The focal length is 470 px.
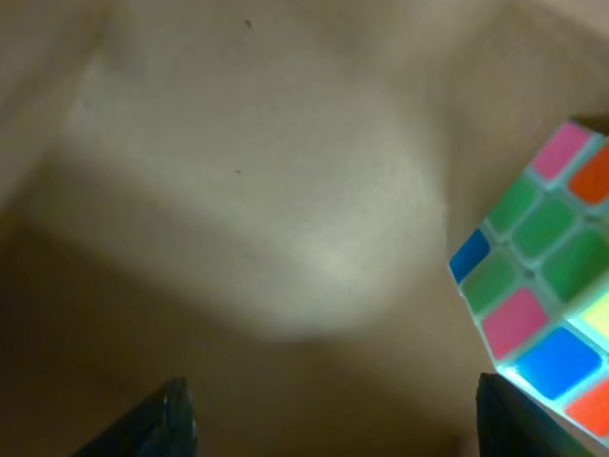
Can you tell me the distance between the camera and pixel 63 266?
0.16 m

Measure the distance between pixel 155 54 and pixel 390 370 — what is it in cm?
13.2

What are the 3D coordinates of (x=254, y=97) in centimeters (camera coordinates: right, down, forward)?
(-1.4, -3.7, 13.4)

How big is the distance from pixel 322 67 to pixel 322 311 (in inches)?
3.19

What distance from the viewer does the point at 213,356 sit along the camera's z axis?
175 millimetres

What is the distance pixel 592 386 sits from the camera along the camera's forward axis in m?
0.10

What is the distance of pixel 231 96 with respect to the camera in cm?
13.4

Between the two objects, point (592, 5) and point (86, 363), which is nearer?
point (592, 5)

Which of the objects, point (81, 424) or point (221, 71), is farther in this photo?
point (81, 424)

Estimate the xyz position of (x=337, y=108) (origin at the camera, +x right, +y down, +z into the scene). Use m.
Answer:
(0.009, -0.034, 0.134)

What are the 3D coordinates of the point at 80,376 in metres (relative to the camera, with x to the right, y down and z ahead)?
(-0.082, 0.054, 0.174)

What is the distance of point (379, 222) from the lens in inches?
5.85

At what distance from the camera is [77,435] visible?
6.14 inches

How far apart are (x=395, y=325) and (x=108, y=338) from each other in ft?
0.34

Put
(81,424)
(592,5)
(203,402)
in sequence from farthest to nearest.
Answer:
(203,402) → (81,424) → (592,5)

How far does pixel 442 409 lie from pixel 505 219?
8.9cm

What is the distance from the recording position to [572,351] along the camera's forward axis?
98mm

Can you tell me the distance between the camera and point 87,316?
170mm

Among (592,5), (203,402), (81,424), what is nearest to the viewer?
(592,5)

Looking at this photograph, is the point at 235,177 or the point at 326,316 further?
the point at 326,316

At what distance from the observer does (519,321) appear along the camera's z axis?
10.5 cm

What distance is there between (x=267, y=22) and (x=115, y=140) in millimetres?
57
